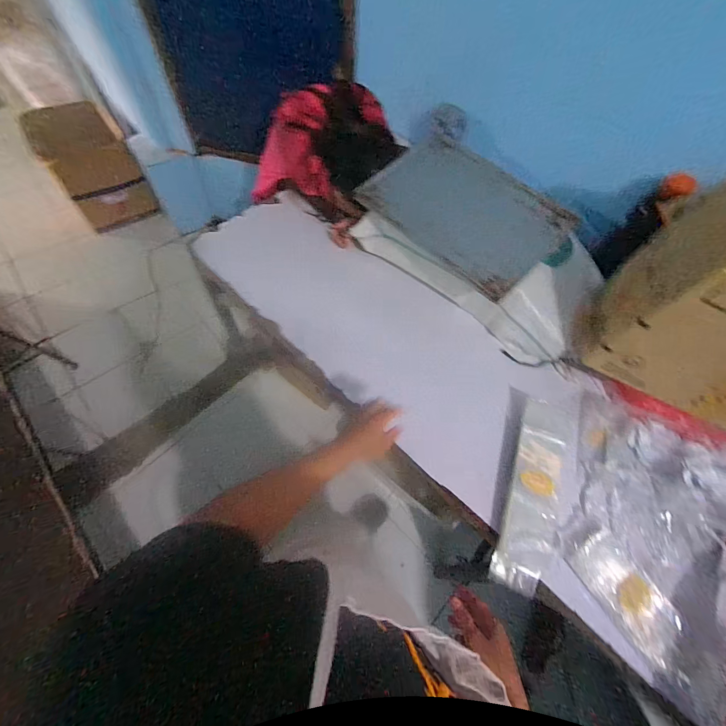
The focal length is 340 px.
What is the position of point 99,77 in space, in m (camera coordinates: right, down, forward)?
(-1.448, -1.567, 1.852)

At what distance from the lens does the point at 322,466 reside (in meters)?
0.750

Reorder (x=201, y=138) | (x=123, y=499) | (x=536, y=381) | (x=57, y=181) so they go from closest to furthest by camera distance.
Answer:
(x=536, y=381) < (x=123, y=499) < (x=201, y=138) < (x=57, y=181)

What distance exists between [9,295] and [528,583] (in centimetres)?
234.6

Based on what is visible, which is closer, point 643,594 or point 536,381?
point 643,594

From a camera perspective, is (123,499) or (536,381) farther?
(123,499)

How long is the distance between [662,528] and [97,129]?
106.37 inches

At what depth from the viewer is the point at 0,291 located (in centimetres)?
158.7

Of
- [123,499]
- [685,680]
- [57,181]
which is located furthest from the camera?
[57,181]

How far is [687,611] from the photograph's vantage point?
599mm

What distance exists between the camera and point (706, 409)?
2.364 feet

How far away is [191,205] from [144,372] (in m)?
0.893

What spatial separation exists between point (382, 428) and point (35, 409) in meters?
1.577

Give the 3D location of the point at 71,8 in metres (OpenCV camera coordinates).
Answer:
(-1.345, -1.640, 1.557)

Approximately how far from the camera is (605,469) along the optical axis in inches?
29.05

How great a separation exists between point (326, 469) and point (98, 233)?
6.782ft

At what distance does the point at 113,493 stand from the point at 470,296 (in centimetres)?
145.3

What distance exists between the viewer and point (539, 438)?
2.440 ft

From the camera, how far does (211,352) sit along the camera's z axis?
5.726ft

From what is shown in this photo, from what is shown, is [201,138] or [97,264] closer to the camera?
[201,138]

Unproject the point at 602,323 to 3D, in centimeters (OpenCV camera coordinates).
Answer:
(52.2, -8.5, 73.4)

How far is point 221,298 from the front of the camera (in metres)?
1.274

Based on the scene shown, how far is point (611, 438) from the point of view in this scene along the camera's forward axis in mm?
766
